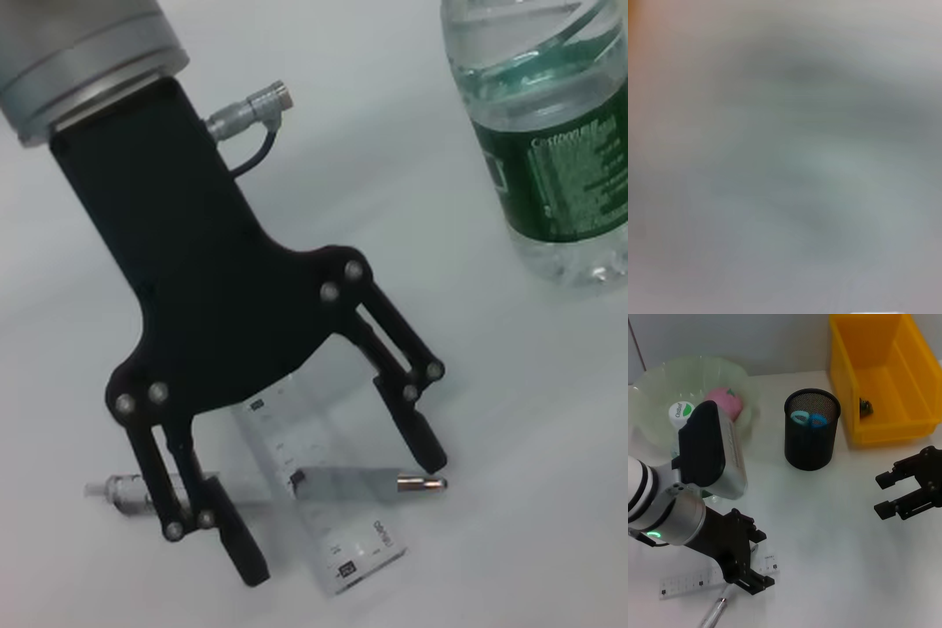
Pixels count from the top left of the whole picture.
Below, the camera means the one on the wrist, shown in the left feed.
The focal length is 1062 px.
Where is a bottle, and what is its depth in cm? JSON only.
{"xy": [553, 124], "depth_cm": 36.1}
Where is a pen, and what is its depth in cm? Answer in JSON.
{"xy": [382, 486], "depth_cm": 37.3}
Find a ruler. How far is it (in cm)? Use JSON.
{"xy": [329, 502], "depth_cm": 38.1}
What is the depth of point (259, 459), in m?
0.407
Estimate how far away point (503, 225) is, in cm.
46.0
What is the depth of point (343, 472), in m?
0.382
